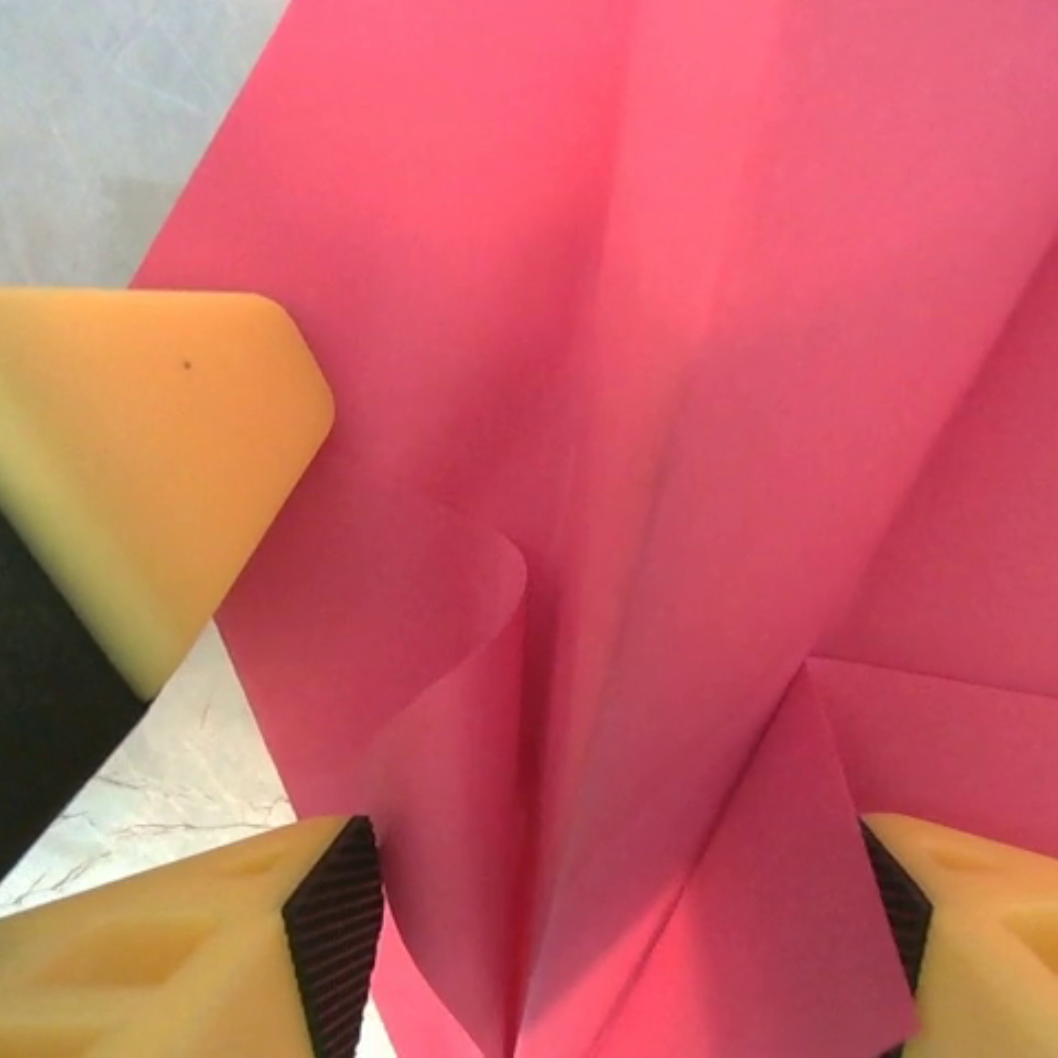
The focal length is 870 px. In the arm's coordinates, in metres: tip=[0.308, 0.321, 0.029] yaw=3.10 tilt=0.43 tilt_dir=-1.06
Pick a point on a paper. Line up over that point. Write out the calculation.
Paper: pixel (611, 186)
Spot straight below the gripper: (602, 858)
Offset right in the image ~ 0.002 m
Offset up in the image ~ 0.069 m
Image right, in the arm's axes = (cos(yaw), sin(yaw)) = (cos(3.10), sin(3.10)) = (-0.999, 0.042)
Image up, in the arm's axes = (-sin(yaw), cos(yaw)) = (-0.042, -0.999)
Move = offset right * image right + offset up * image up = 0.002 * (-0.999, 0.042) + 0.069 * (-0.042, -0.999) = (-0.005, -0.069) m
Goal = tip + move = (0.308, 0.321) + (-0.005, -0.069) = (0.303, 0.252) m
Distance to move = sqrt((-0.005)**2 + (-0.069)**2) = 0.069 m
Lined up already (within 0.02 m)? 0.069 >= 0.02, so no
